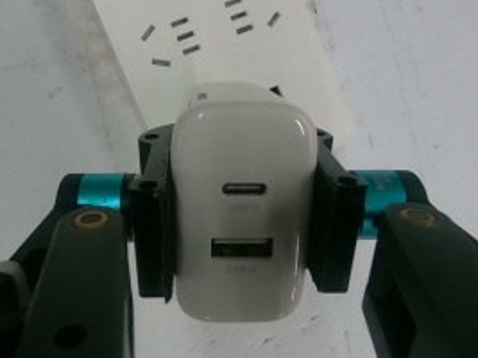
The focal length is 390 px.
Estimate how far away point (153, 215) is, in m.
0.08
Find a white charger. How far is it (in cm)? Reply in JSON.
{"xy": [242, 201], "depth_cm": 9.2}
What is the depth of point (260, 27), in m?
0.17
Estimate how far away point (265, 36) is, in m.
0.17
